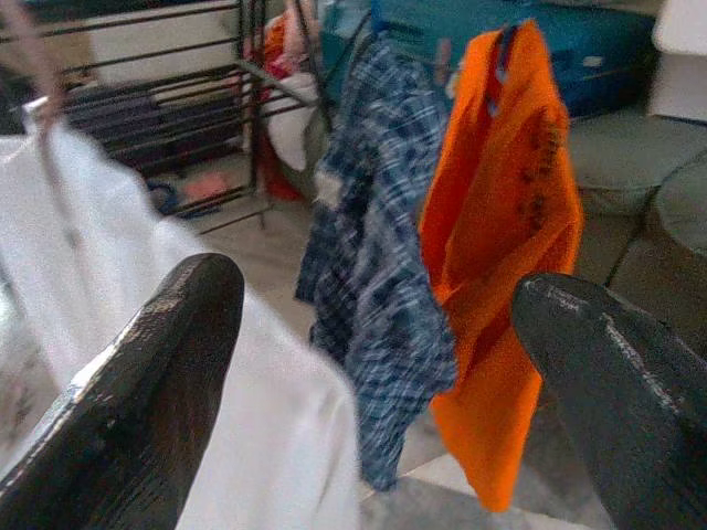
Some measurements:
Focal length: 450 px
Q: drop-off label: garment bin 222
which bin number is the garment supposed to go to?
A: Bin 222
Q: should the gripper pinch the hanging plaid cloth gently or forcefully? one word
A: Gently
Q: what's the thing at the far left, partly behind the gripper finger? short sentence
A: It's a white garment hanging up.
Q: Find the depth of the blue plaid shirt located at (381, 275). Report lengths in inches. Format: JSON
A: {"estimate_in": 14.4}
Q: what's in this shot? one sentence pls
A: A white, a blue plaid and an orange garment hang between two dark gripper fingers, with a metal rack and some other items in the background.
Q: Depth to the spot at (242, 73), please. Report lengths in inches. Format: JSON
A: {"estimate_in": 46.4}
